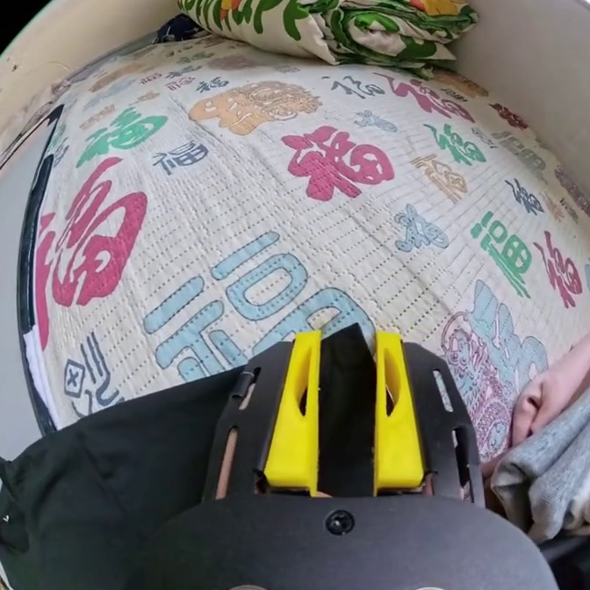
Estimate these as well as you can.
<question>How far apart are the spot at (311, 217) and the spot at (536, 449) in real space, point to point?</question>
<answer>323 mm.</answer>
<question>How far apart are the spot at (484, 169) and the spot at (133, 298) in real space, point to point?</question>
<answer>606 mm.</answer>
<question>How far apart are the spot at (413, 296) and the spot at (508, 363) in real space, point to point?</question>
<answer>146 mm.</answer>
<question>Is the separation between the spot at (536, 449) and the camera under 70 mm? (yes/no)</question>
<answer>No.</answer>
<question>How far does the camera sit from the spot at (311, 217)?</question>
<answer>277 mm.</answer>
<question>Does the spot at (484, 169) appear closer to the camera than the spot at (133, 298) in this picture? (yes/no)</question>
<answer>No.</answer>
<question>Camera distance of the spot at (413, 296)?</question>
<answer>239 mm.</answer>
<question>distance from camera to the spot at (538, 257)?</question>
<answer>286 mm.</answer>
